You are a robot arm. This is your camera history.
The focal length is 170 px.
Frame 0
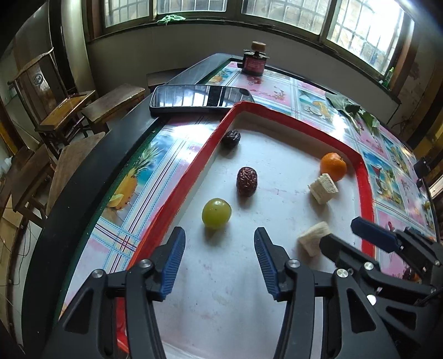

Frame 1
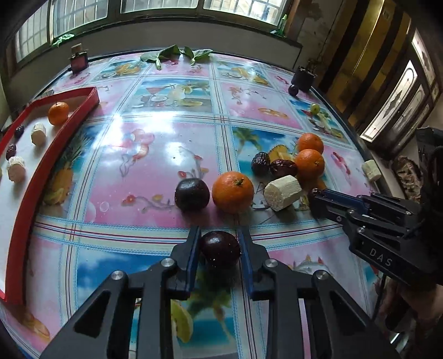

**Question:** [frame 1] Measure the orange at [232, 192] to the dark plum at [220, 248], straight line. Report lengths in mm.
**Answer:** I get 43mm.

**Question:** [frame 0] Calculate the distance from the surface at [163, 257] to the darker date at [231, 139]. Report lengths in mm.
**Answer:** 147mm

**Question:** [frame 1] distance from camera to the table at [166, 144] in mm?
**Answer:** It's about 170mm away.

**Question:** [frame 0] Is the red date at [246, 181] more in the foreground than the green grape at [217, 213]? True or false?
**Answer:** False.

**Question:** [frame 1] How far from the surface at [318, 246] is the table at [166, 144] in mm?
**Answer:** Around 188mm, point to point.

